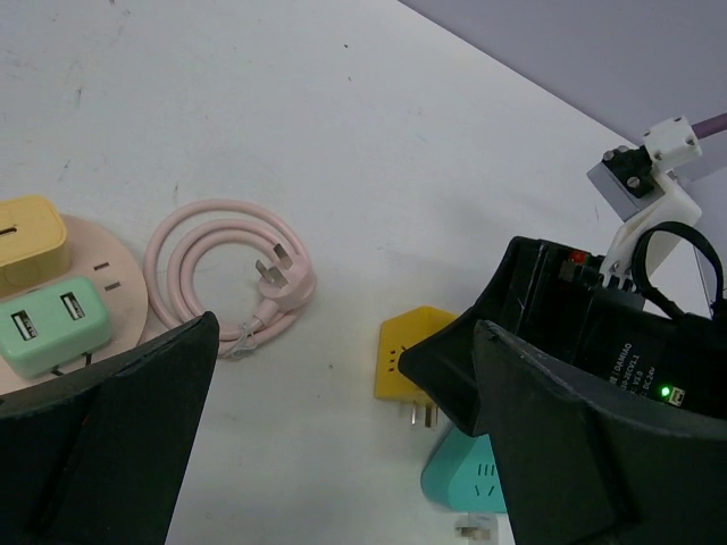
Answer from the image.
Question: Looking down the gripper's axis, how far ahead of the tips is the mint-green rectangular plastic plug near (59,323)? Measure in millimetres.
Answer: 18

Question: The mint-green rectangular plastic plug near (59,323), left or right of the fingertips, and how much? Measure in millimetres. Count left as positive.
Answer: 120

